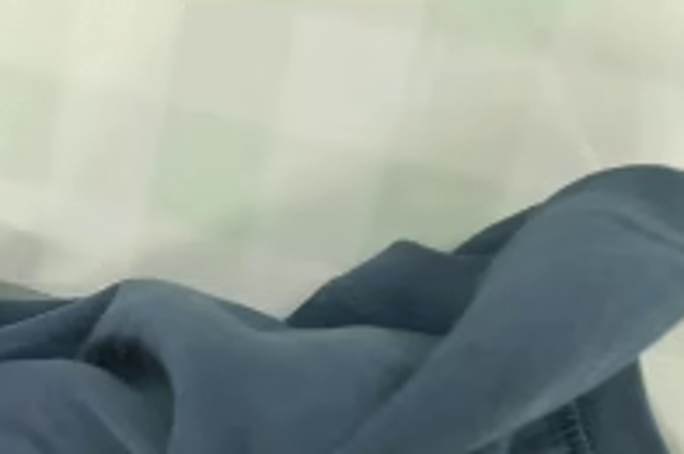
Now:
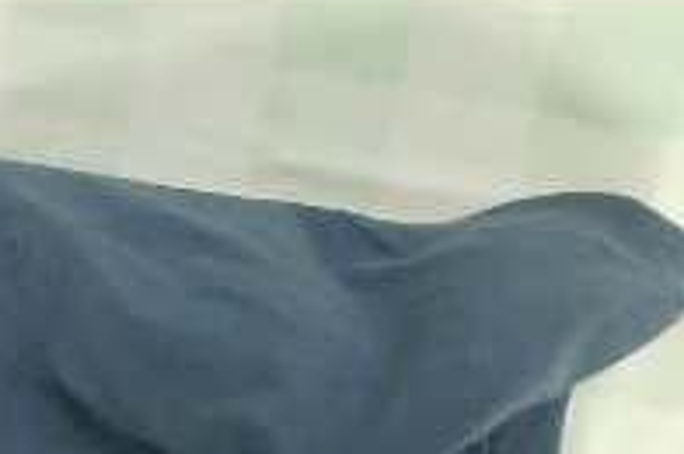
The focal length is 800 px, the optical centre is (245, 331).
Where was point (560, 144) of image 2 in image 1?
out of view
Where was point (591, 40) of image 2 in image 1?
out of view
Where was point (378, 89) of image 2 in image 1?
out of view
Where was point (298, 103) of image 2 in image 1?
out of view
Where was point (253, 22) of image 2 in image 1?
out of view
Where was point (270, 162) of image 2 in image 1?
out of view
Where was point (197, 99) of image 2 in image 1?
out of view
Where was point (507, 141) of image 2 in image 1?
out of view
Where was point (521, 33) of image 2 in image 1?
out of view
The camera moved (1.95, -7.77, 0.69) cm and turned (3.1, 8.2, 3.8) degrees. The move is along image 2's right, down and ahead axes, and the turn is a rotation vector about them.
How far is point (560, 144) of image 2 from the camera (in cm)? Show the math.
Match in image 1: out of view, so can't triangulate
Depth by eye: about 22.8 cm
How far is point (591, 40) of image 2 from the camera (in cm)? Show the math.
Match in image 1: out of view, so can't triangulate
Depth by eye: about 22.2 cm
